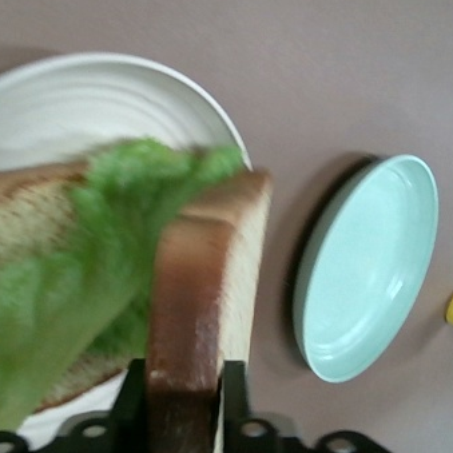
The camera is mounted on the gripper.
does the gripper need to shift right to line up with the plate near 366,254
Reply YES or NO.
YES

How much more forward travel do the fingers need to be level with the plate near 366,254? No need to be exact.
30 centimetres

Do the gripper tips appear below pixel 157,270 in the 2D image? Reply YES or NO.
YES

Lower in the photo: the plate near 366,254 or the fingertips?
the fingertips

